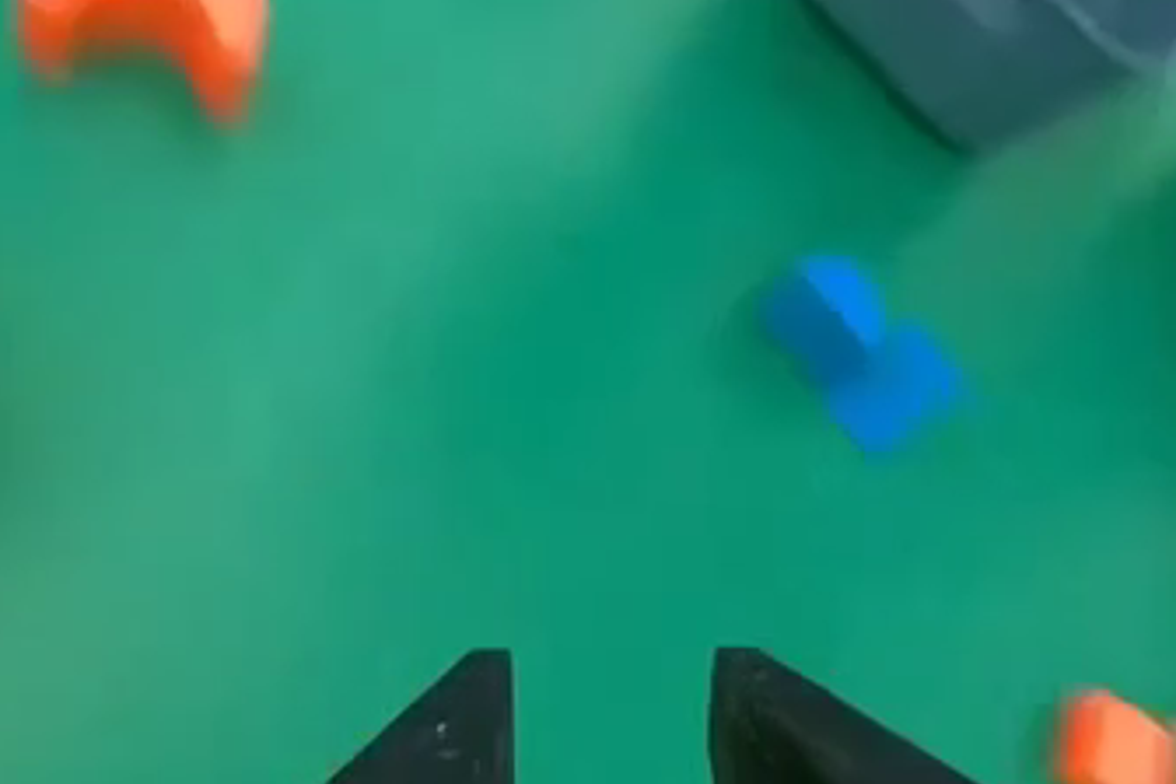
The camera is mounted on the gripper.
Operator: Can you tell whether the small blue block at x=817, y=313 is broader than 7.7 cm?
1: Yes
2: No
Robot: 2
